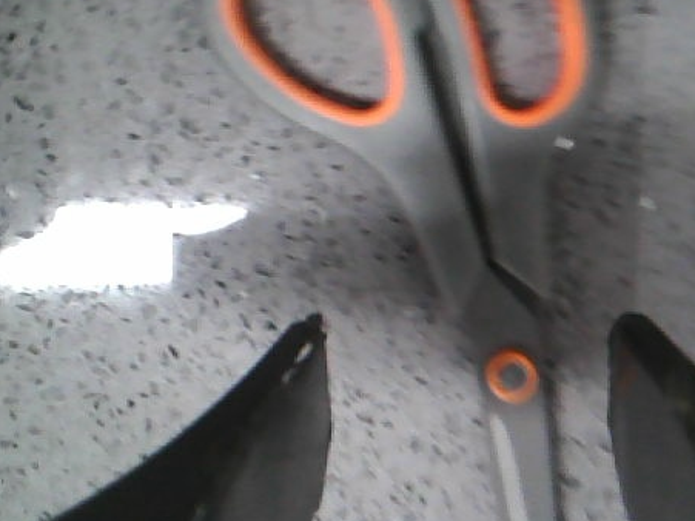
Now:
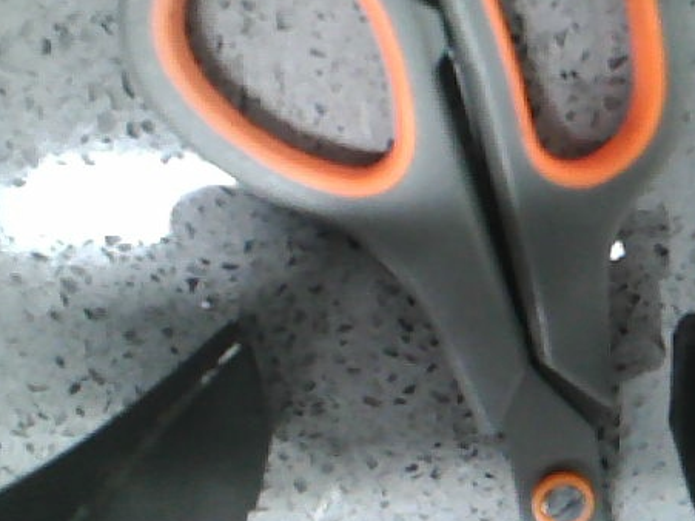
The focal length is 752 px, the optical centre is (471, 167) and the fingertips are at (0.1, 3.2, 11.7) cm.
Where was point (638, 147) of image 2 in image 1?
[565, 98]
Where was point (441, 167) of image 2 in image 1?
[419, 105]
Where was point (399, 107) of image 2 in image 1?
[391, 63]
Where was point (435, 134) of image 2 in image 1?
[415, 83]
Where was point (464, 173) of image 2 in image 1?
[437, 114]
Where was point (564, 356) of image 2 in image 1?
[512, 257]
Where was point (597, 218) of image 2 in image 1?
[536, 150]
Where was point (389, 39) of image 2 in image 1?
[383, 14]
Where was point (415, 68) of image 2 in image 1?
[402, 35]
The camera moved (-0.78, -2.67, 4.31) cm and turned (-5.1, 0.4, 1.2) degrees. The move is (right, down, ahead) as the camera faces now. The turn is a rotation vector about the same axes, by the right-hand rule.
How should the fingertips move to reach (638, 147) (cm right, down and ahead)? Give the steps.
Same point in image 1: (565, 98)
Lens distortion: small
Corrected for the turn = (565, 98) rotated by (5.1, -0.4, -1.2) degrees = (559, 28)
Disparity in y = 28 - 147 = -119 px
Pixels from centre = 28 - 167 = -139 px
Depth = (focal length * move down - pixels from centre * move ahead) / disparity = (752 * (-2.67) - (-139) * 4.31) / (-119) = (-2007.84 - (-599.09)) / (-119) = -1408.75 / (-119) = 11.8 cm
Right of the camera = (x - centre x) * depth / focal length = (638 - 471) * 11.8 / 752 = 2.6 cm
Down from the camera = (y - centre y) * depth / focal length = (147 - 167) * 11.8 / 752 = -0.3 cm
From the fingertips = (right, down, depth) - fingertips = (2.6, -0.3, 11.8) - (0.1, 3.2, 11.7) = (2.5, -3.5, 0.1) cm
Between the fingers? no
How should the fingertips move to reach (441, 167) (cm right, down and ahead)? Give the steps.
Same point in image 1: (419, 105)
Lens distortion: small
Corrected for the turn = (419, 105) rotated by (5.1, -0.4, -1.2) degrees = (411, 38)
Disparity in y = 38 - 167 = -129 px
Pixels from centre = 38 - 167 = -129 px
Depth = (focal length * move down - pixels from centre * move ahead) / disparity = (752 * (-2.67) - (-129) * 4.31) / (-129) = (-2007.84 - (-555.99)) / (-129) = -1451.85 / (-129) = 11.3 cm
Right of the camera = (x - centre x) * depth / focal length = (441 - 471) * 11.3 / 752 = -0.5 cm
Down from the camera = (y - centre y) * depth / focal length = (167 - 167) * 11.3 / 752 = 0.0 cm
From the fingertips = (right, down, depth) - fingertips = (-0.5, 0.0, 11.3) - (0.1, 3.2, 11.7) = (-0.6, -3.2, -0.4) cm
Between the fingers? no
